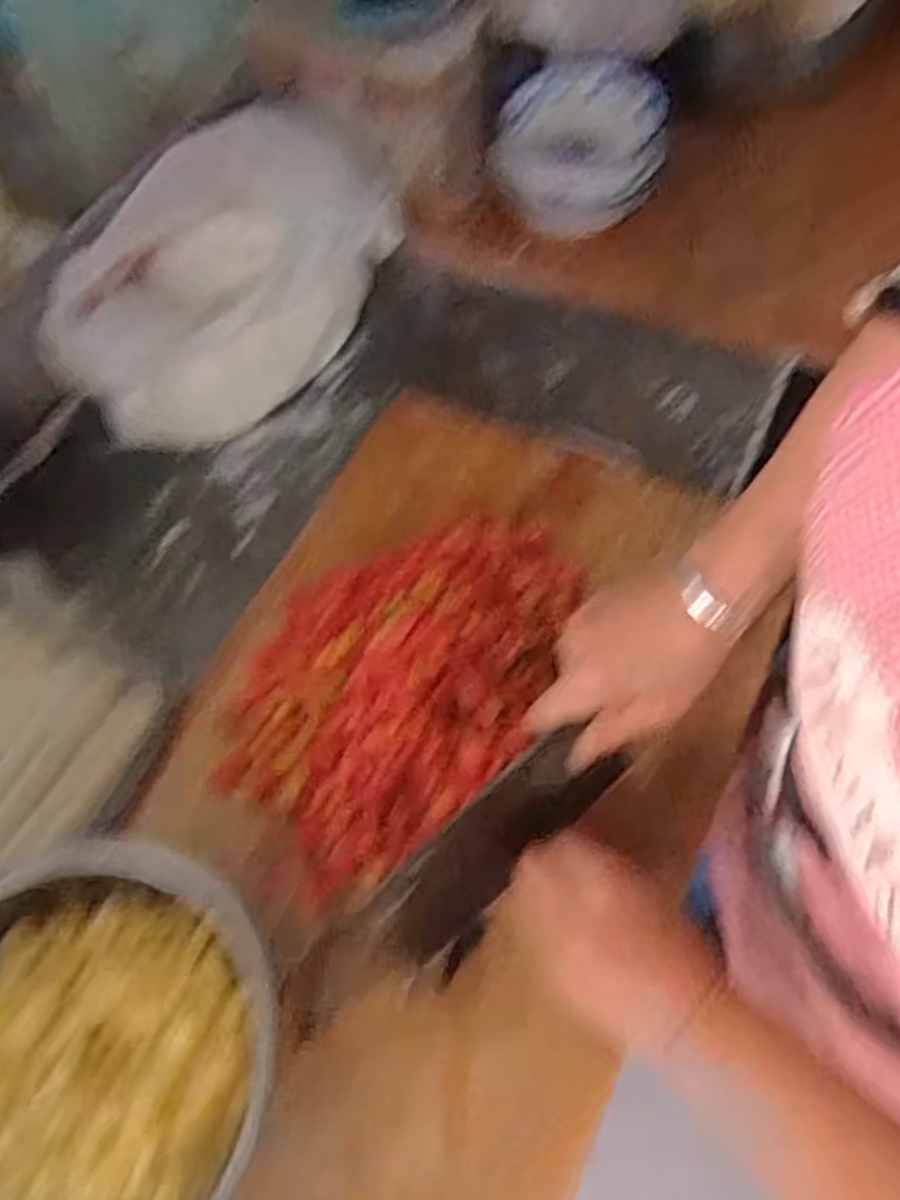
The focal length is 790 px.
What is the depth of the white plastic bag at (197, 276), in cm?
71.4
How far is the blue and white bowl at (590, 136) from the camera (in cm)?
74.3
